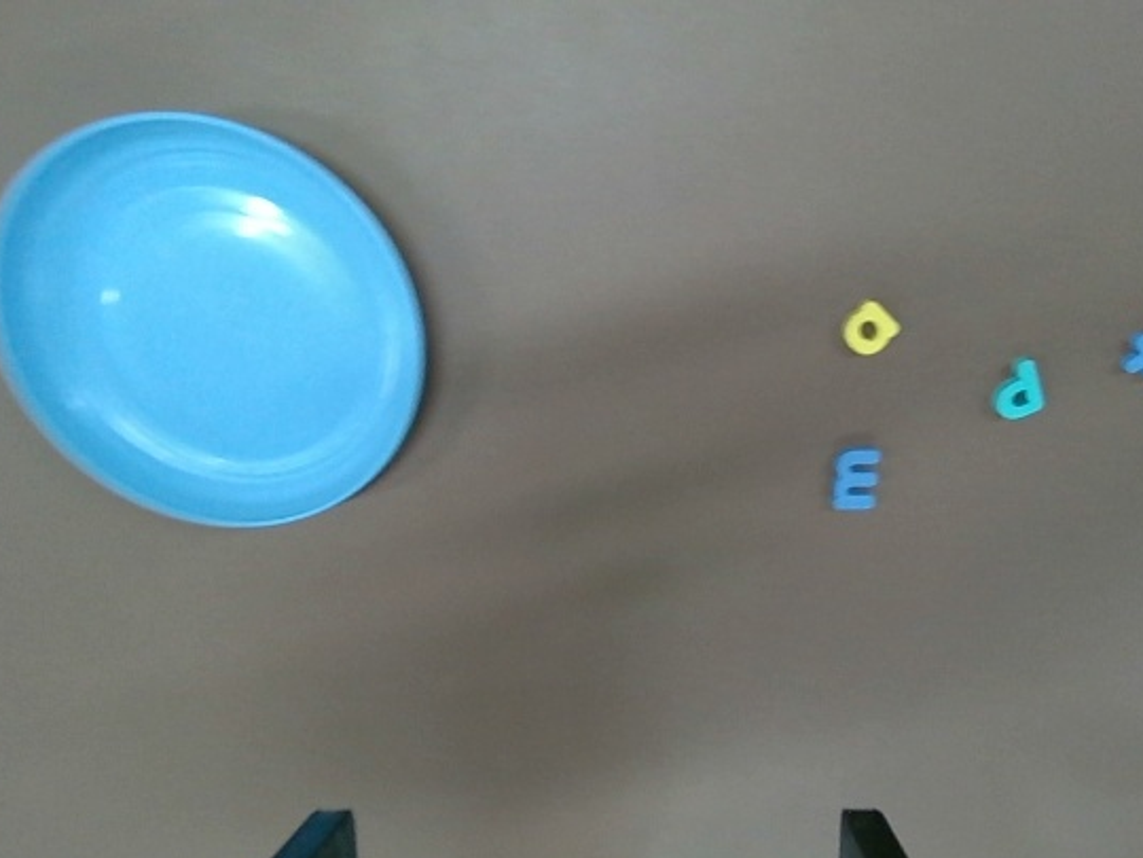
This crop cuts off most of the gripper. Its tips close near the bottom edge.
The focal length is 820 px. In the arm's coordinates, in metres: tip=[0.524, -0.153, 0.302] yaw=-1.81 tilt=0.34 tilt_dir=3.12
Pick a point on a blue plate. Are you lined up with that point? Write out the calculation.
Blue plate: at (202, 318)
Going straight down, the gripper lands at: (588, 401)
Gap right in the image: about -0.191 m
Gap up in the image: about 0.052 m
Image right, in the arm's axes = (cos(yaw), sin(yaw)) = (cos(-1.81), sin(-1.81)) = (-0.237, -0.972)
Image up, in the arm's axes = (-sin(yaw), cos(yaw)) = (0.972, -0.237)
Move = gap right * image right + gap up * image up = -0.191 * (-0.237, -0.972) + 0.052 * (0.972, -0.237) = (0.096, 0.173) m
New position = tip + move = (0.524, -0.153) + (0.096, 0.173) = (0.620, 0.020) m
Length of the move = sqrt(0.096^2 + 0.173^2) = 0.198 m
Lined up (within 0.02 m)? 0.198 >= 0.02, so no
